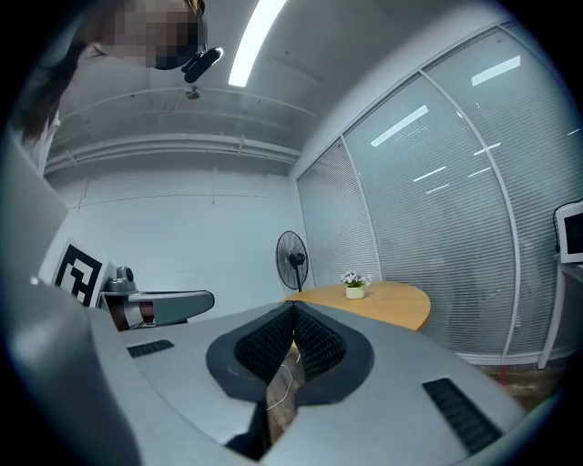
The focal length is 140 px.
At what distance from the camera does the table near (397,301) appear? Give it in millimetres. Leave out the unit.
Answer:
596
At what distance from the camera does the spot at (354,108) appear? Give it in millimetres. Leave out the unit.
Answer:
1189
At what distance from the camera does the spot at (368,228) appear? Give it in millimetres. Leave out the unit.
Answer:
1246
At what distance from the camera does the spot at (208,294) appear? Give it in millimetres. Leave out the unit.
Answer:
153
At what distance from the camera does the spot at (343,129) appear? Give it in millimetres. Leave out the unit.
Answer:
1351
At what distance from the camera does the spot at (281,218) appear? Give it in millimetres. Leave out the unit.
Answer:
2245
